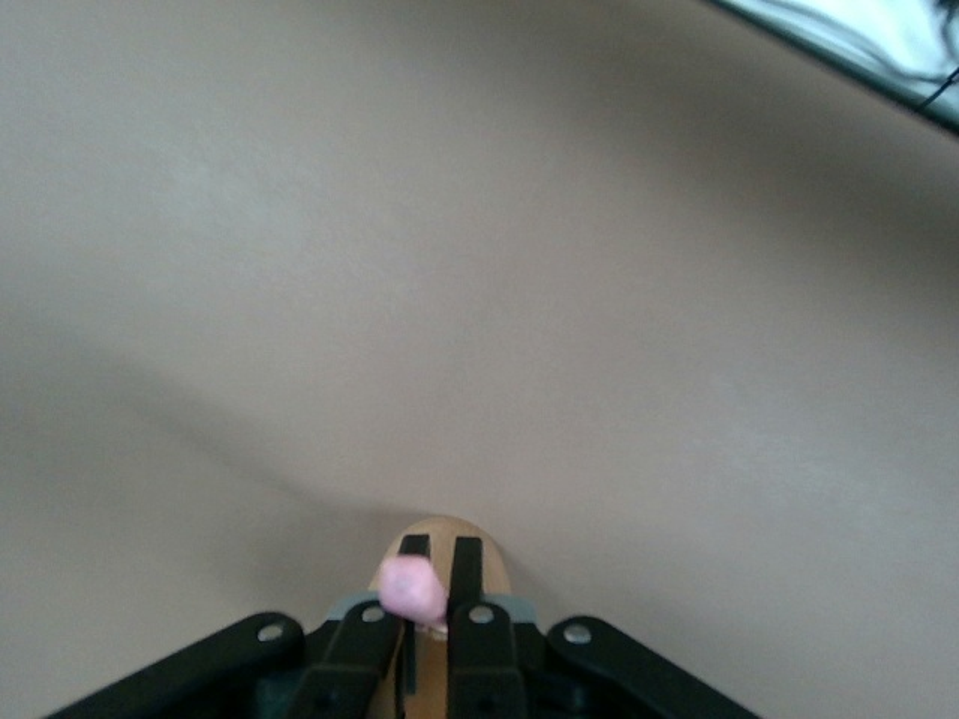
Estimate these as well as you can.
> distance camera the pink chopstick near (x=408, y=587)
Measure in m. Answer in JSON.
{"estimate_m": 0.128}
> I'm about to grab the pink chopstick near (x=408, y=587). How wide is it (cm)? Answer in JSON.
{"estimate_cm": 1.5}
